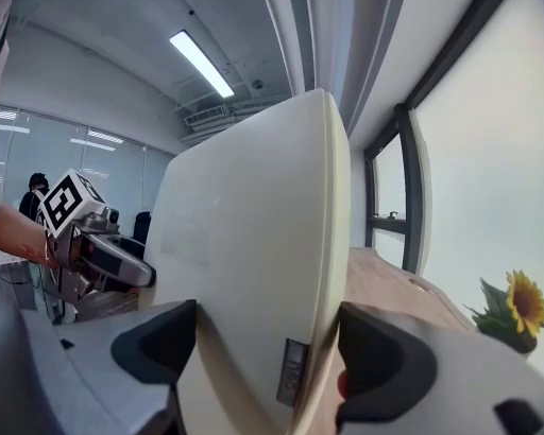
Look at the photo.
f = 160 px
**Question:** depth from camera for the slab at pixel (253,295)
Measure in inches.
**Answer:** About 2.7 in from the camera.

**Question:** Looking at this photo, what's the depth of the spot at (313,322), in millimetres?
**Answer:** The depth is 54 mm.

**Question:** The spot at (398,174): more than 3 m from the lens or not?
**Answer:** No.

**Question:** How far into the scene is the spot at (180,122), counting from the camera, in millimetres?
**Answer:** It's 3132 mm away.

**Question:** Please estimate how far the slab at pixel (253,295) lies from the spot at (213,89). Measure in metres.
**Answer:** 3.580 m or so.

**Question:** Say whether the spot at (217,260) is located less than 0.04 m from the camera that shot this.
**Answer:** No.

